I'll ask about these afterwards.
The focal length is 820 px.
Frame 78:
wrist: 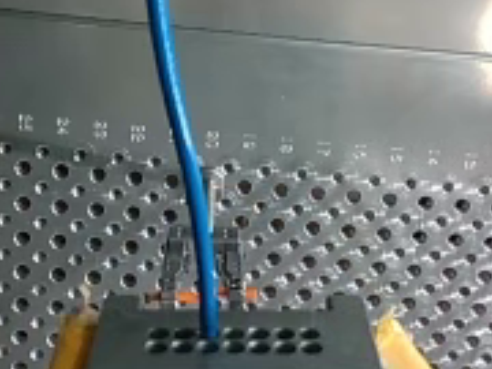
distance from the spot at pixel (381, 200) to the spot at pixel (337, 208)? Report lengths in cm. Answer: 2.4
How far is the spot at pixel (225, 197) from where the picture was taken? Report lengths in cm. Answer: 44.9
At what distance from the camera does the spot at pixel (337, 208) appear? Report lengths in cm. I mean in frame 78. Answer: 45.3
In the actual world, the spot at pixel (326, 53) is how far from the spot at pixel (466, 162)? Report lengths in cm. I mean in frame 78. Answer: 9.7
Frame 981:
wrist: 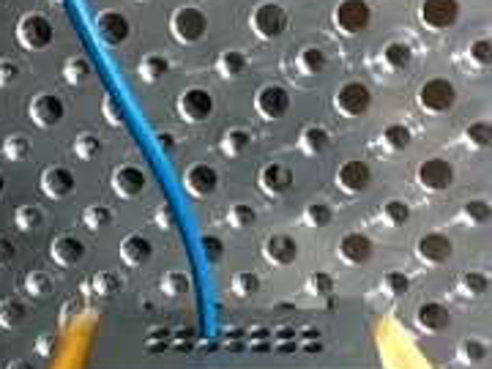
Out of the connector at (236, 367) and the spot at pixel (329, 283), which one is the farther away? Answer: spot at pixel (329, 283)
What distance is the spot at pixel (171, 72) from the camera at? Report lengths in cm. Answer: 21.0
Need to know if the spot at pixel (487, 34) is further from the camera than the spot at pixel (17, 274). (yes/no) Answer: no
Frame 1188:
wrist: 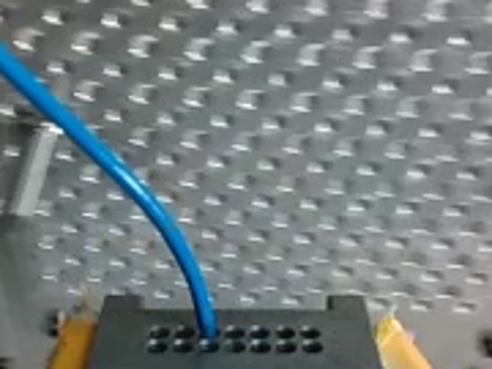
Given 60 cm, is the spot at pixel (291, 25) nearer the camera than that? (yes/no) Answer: yes
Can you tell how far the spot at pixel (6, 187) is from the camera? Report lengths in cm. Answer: 33.3
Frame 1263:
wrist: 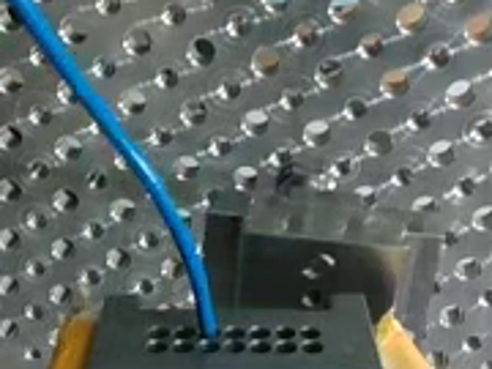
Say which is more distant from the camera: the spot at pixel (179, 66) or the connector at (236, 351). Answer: spot at pixel (179, 66)
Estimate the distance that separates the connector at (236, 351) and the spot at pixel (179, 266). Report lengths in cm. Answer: 18.3
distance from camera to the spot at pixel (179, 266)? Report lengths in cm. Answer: 29.3
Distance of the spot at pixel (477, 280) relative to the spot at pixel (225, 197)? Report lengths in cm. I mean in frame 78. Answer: 15.0
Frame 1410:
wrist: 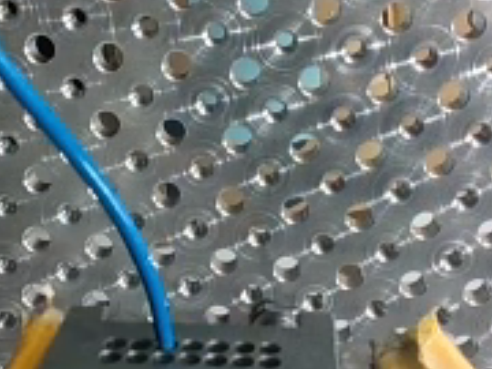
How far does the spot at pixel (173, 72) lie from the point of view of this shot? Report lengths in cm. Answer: 24.2
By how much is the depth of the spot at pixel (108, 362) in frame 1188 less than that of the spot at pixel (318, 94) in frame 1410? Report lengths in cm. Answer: 13.4
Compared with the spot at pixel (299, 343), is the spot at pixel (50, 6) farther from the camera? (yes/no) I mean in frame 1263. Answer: yes
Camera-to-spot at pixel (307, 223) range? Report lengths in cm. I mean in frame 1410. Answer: 25.5
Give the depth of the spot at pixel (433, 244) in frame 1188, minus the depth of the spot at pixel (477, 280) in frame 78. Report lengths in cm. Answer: -10.9
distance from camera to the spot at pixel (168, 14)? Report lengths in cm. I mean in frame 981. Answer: 20.6
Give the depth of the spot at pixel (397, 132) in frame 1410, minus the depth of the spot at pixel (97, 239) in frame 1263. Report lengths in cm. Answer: -4.4
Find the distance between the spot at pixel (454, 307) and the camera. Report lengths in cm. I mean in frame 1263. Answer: 29.1
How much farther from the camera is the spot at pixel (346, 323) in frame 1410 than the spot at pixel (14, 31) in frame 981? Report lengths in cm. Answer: 5.7
